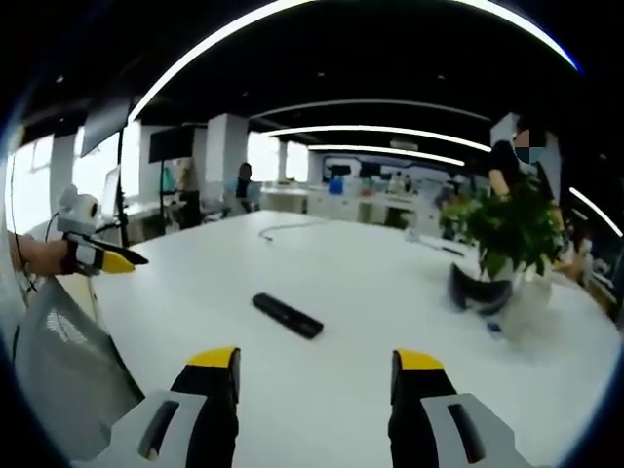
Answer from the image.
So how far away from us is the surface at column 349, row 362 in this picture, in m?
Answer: 0.257
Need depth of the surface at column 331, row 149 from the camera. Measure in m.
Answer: 4.961
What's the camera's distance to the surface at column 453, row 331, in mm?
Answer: 304
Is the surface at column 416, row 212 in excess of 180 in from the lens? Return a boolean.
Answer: False
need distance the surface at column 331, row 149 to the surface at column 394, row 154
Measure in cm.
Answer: 165.9
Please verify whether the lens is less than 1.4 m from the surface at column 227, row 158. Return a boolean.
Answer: False
